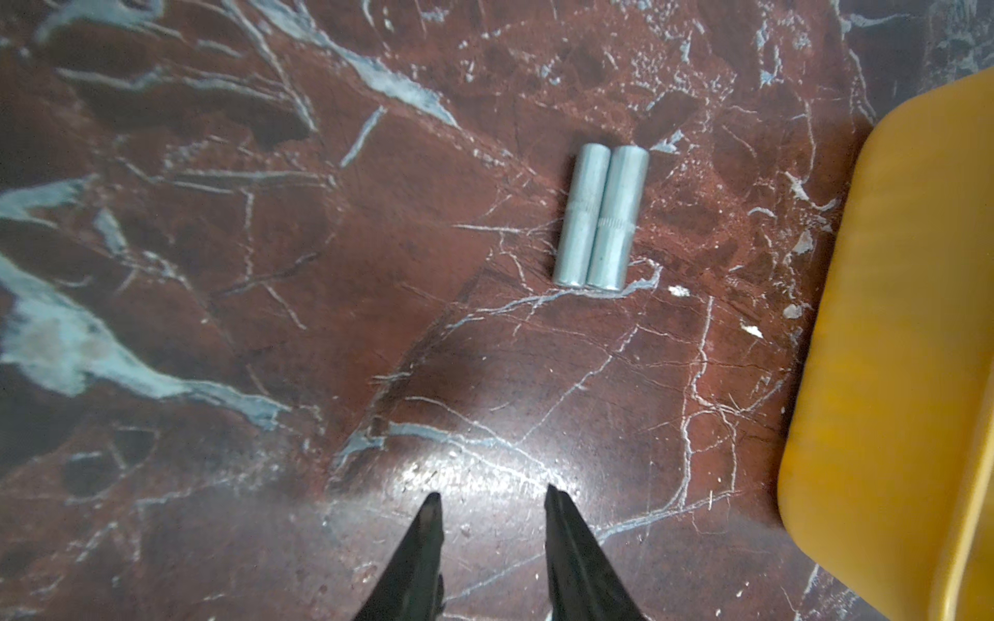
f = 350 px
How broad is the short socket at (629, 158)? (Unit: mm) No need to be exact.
13
